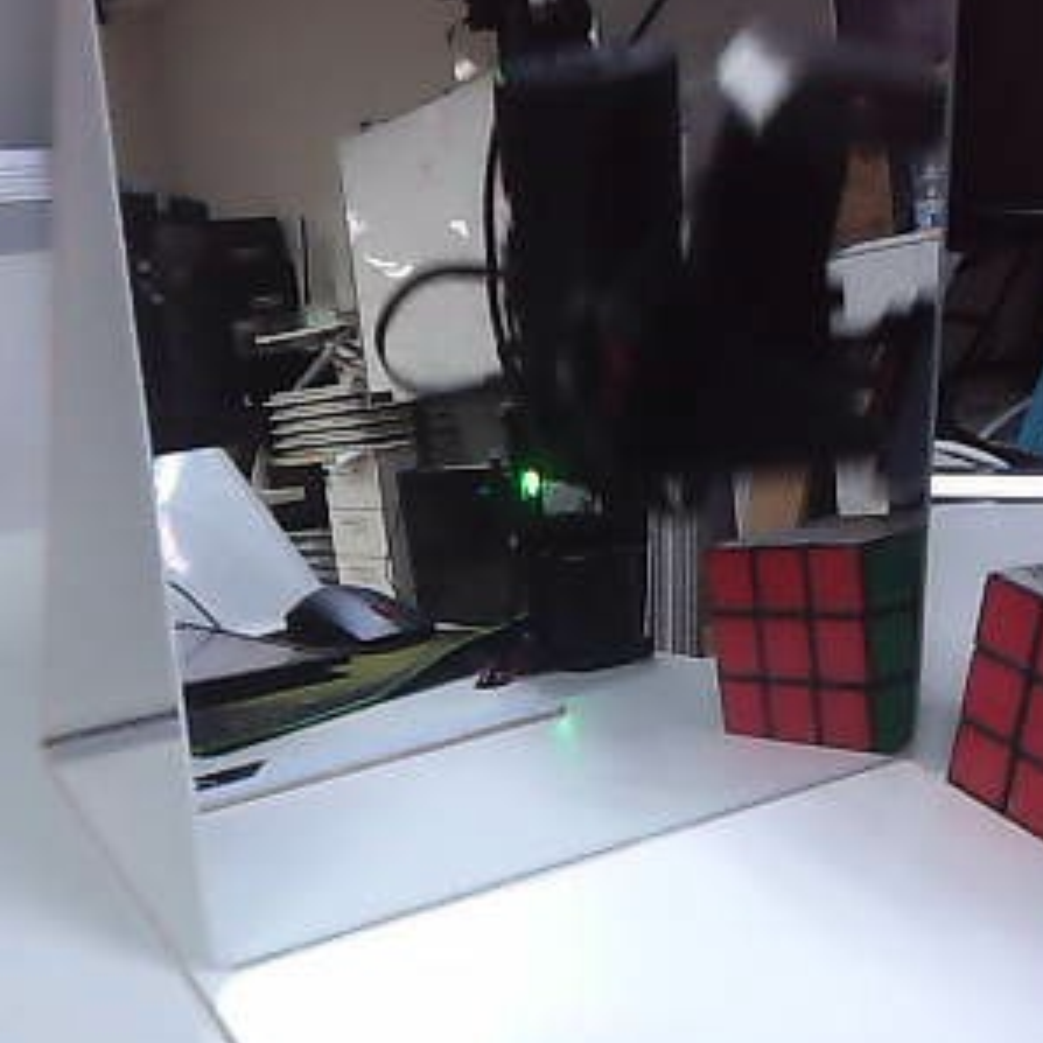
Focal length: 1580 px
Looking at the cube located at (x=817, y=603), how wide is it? 5.0cm.
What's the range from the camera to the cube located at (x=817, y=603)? 38.5cm.
